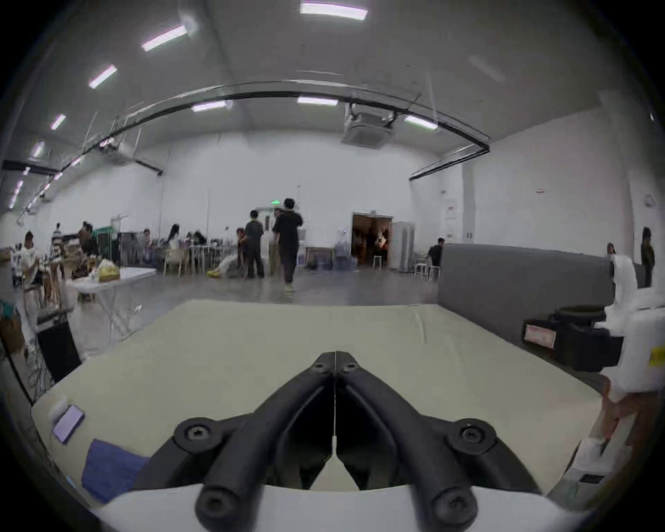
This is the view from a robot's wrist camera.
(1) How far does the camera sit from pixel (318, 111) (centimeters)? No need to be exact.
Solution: 529 cm
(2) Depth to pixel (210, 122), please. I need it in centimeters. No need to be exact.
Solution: 510 cm
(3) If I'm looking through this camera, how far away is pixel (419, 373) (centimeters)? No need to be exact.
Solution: 62 cm
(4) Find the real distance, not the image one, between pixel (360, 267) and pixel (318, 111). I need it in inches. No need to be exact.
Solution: 231 in
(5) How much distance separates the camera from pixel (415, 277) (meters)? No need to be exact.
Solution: 6.03 m
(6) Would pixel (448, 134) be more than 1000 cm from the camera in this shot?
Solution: No
